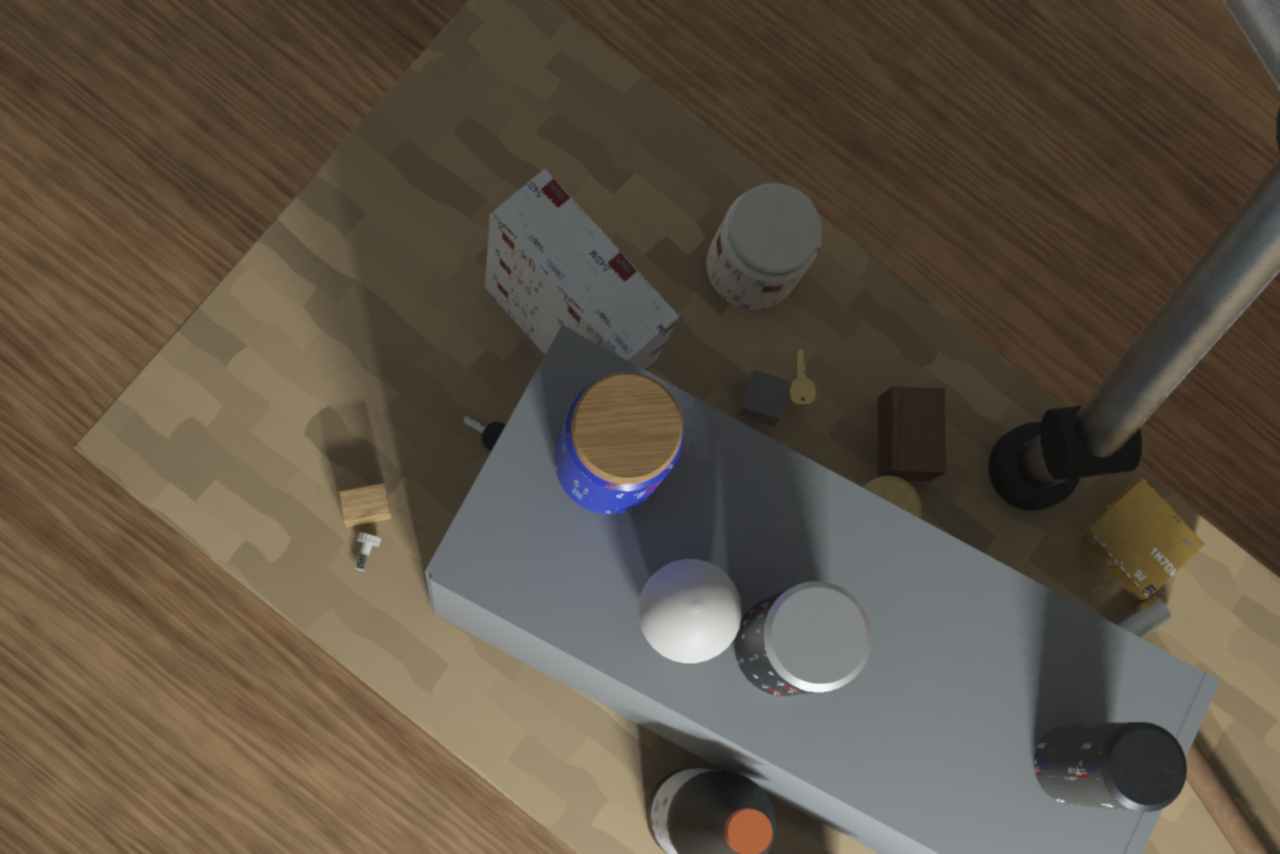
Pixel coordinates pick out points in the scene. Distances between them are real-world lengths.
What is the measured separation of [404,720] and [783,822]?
0.699 meters

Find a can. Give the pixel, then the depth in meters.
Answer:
[1111,765], 1.055 meters

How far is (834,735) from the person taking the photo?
1175mm

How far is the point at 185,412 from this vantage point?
149.7 cm

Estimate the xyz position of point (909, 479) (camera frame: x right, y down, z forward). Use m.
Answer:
(0.234, 0.046, 1.544)

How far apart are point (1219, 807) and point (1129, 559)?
22.1 centimetres

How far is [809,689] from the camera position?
41.72 inches

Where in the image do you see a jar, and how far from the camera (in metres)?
[764,246], 1.447 metres

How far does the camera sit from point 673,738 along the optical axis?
1.436 metres

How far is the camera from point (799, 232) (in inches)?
57.17

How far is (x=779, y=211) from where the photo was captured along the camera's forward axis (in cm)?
145.4

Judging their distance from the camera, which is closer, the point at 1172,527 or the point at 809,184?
the point at 1172,527

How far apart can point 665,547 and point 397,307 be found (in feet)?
1.481

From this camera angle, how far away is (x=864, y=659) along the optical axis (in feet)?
3.494

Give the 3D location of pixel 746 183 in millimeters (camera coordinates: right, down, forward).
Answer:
(95, -217, 1583)

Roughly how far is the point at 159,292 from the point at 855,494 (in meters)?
1.185

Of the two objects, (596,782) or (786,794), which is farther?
(596,782)

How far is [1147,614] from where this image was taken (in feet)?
5.004

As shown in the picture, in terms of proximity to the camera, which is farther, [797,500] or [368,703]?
[368,703]
